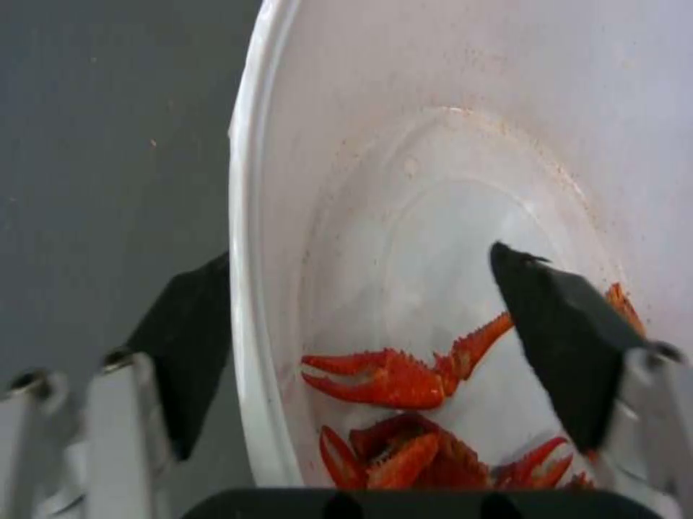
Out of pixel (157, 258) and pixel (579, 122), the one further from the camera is pixel (579, 122).
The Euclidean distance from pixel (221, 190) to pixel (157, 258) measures 3.5 cm.
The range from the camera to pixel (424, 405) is 15.4 cm.
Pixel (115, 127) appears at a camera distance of 15.4 cm.
